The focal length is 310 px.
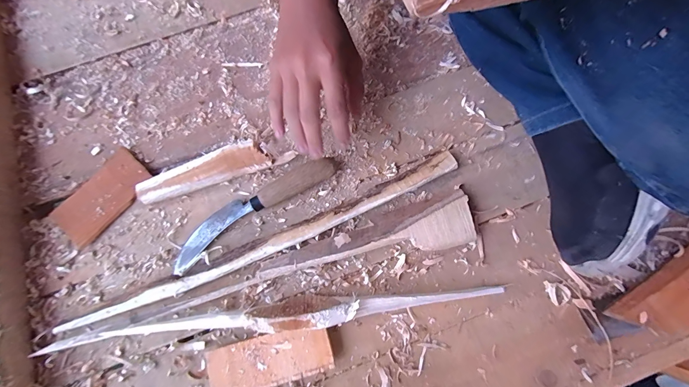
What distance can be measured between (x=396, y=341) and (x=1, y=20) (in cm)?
62.3

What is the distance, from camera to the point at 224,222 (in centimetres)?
33.8

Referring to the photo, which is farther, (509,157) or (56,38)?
(56,38)

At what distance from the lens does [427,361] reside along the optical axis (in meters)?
0.30

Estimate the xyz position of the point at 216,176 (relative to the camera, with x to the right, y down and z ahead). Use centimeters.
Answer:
(-13.9, -1.8, 33.8)

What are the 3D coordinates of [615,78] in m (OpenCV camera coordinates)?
(0.190, -0.081, 0.214)

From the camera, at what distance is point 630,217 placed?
0.787ft

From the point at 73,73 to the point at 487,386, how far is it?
1.952 feet

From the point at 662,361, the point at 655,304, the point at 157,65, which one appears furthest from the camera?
the point at 157,65

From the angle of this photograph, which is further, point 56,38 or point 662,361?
point 56,38

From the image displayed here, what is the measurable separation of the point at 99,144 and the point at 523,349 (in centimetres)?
51.8

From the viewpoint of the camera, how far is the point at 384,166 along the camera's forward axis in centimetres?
35.6

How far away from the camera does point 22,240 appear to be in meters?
0.34

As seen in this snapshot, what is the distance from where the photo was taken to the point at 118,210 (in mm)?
342

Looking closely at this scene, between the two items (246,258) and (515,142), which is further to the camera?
(515,142)

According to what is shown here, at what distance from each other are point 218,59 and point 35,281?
0.32 meters

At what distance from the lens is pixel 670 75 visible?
180 mm

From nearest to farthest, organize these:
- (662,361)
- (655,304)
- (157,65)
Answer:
(655,304) < (662,361) < (157,65)

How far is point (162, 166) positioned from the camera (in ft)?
1.19

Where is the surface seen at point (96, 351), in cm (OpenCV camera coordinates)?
(-24.8, 15.8, 31.1)

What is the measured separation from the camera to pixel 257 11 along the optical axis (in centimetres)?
40.2

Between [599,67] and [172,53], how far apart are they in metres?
0.45

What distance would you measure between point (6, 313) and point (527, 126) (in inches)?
21.52
